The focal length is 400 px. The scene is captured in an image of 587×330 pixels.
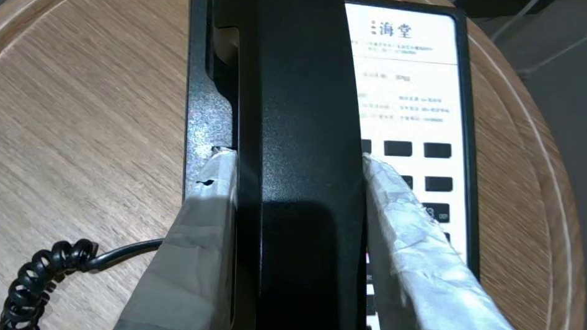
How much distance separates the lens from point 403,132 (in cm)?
21.8

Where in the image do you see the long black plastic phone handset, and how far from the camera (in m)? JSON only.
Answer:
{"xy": [297, 111], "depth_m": 0.104}

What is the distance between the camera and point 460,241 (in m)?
0.209

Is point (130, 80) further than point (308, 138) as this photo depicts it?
Yes

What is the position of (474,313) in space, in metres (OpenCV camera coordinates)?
(0.029, 0.024, 0.066)

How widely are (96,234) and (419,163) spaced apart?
0.582ft

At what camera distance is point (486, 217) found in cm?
28.2

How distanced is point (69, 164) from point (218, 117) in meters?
0.097

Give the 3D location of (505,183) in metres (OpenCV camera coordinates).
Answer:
(0.146, 0.014, 0.289)

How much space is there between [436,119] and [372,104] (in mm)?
36

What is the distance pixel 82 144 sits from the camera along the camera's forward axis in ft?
0.723

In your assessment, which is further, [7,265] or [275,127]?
[7,265]

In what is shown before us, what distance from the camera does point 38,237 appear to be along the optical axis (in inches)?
7.94

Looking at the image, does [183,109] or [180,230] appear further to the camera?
[183,109]

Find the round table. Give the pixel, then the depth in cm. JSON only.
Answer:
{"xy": [48, 111], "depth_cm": 22.1}

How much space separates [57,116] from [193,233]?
0.186m

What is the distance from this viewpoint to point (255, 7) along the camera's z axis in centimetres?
11.1

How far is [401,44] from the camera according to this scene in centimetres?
22.5

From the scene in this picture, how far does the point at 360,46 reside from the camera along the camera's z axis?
8.58 inches
